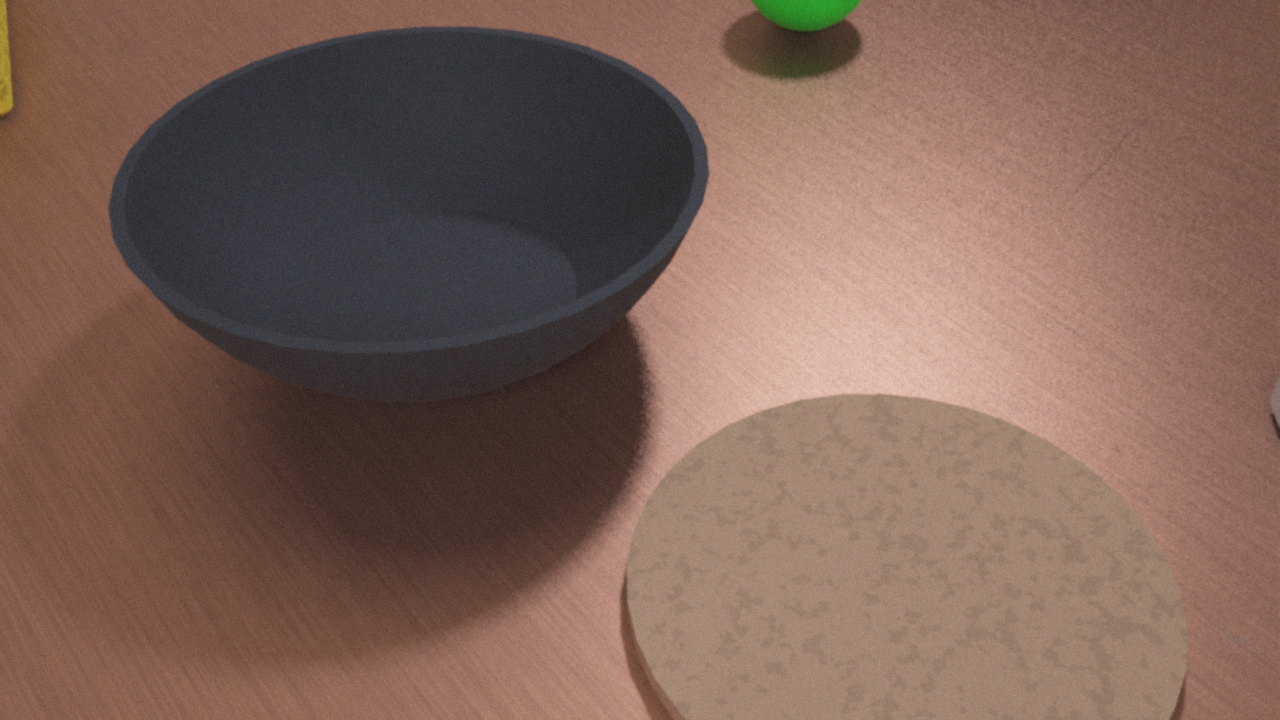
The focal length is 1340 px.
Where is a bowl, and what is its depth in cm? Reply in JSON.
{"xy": [411, 207], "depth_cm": 32.7}
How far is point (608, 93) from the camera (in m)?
0.315
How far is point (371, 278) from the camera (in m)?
0.308
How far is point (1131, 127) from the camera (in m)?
0.365
